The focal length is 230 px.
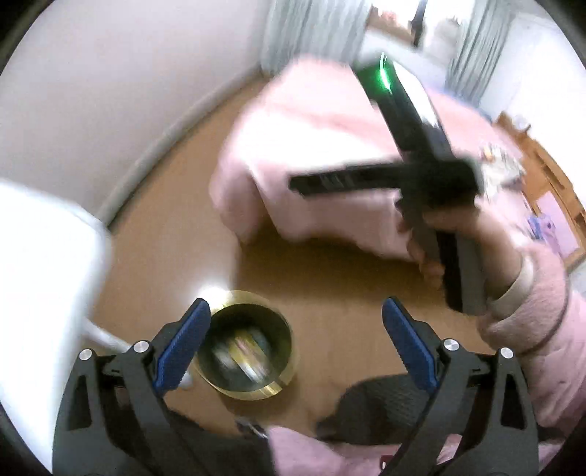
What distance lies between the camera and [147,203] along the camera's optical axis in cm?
91.5

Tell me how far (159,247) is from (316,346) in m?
0.72

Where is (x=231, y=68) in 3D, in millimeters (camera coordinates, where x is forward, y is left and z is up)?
(1406, 506, 1420)

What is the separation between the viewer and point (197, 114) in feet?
4.24

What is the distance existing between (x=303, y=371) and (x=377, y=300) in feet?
1.37

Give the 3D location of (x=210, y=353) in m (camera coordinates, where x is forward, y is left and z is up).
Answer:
(0.574, 0.245, -0.337)

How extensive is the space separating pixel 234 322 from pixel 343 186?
60.8cm

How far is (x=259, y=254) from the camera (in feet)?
2.91

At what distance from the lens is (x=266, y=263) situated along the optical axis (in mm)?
872

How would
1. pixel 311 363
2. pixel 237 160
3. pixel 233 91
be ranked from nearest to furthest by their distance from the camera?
pixel 237 160
pixel 311 363
pixel 233 91

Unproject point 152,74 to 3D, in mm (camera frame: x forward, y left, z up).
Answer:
(664, 644, 763)

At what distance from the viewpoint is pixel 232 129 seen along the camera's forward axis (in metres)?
1.38

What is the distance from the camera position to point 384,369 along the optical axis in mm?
705

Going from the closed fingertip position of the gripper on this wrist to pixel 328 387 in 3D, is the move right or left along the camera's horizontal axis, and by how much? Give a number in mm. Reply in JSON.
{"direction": "right", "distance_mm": 123}

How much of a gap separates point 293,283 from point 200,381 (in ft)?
1.65

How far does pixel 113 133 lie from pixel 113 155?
105mm

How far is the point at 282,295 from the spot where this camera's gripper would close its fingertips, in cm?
70.2

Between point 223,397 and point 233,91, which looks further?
point 233,91

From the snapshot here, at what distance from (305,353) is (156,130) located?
126.0 centimetres

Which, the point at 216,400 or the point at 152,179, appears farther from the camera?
the point at 152,179

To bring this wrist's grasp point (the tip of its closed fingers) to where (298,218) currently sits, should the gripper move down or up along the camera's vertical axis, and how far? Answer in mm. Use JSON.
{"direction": "up", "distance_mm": 91}

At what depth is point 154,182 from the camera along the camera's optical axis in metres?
0.99

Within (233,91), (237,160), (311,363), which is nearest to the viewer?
(237,160)

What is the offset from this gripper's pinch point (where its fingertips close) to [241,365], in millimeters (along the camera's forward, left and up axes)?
(444, 152, -335)

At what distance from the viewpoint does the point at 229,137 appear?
131.3 centimetres

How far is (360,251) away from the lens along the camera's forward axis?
3.204 ft
